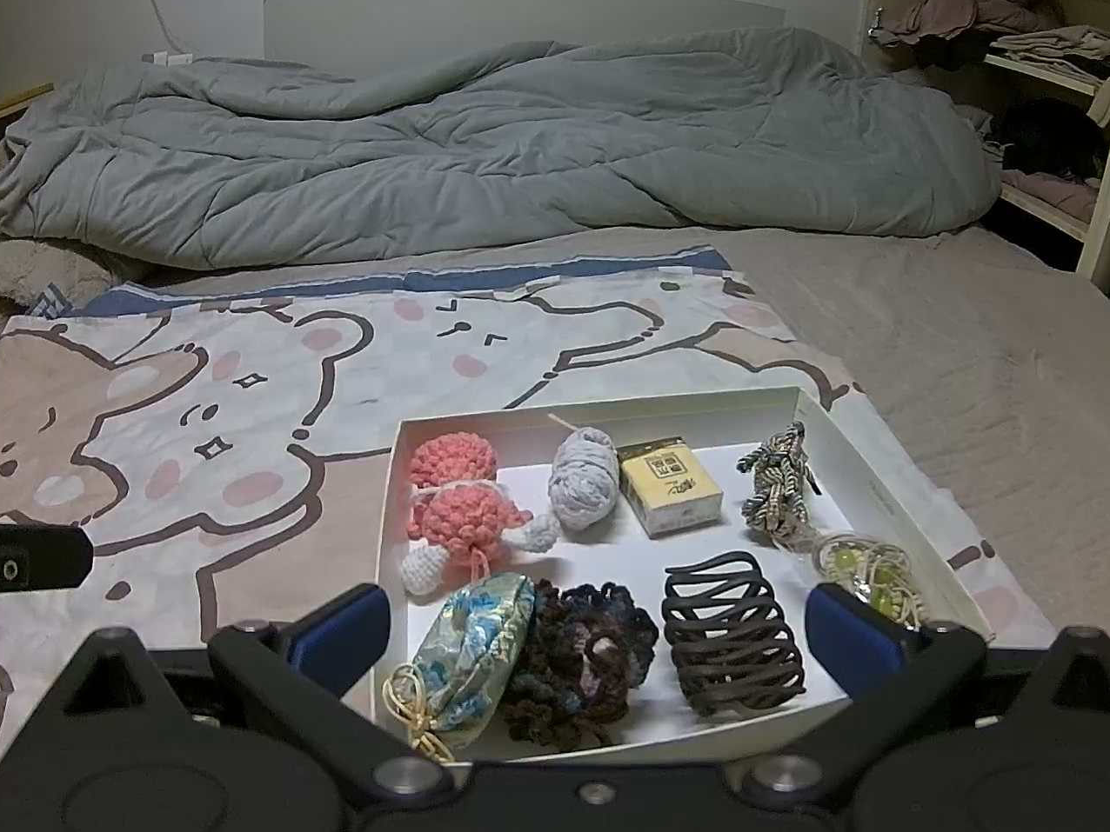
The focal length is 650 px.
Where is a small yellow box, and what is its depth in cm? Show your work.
Location: (670, 497)
Edge pixels: (626, 497), (709, 475)
Size in pixels = sqrt((709 - 626)**2 + (497 - 475)**2) = 86 px
True size ~ 5.9 cm
Distance from the camera = focal length * true size / size in pixels = 650 * 5.9 / 86 = 44.6 cm
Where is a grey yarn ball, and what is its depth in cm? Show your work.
Location: (585, 482)
Edge pixels: (548, 481), (620, 479)
Size in pixels = sqrt((620 - 548)**2 + (481 - 479)**2) = 72 px
True size ~ 4.7 cm
Distance from the camera = focal length * true size / size in pixels = 650 * 4.7 / 72 = 42.4 cm
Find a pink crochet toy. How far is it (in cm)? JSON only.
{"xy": [459, 504], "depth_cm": 37.9}
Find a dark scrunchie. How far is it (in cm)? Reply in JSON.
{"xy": [581, 665], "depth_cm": 29.3}
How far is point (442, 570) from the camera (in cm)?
37.7
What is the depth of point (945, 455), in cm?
54.8
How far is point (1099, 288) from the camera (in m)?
0.88
